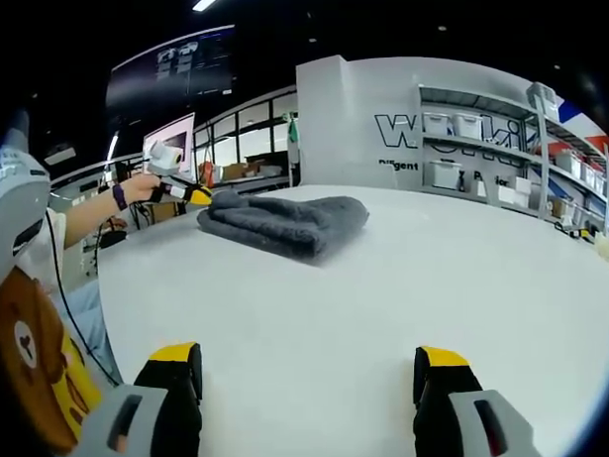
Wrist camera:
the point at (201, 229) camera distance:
0.457 meters.
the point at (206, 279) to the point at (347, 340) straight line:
0.182 meters.
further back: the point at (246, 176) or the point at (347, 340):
The point at (246, 176).
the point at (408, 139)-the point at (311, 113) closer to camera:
The point at (408, 139).
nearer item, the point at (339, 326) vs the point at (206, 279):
The point at (339, 326).
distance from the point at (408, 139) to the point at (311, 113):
1.388 meters.
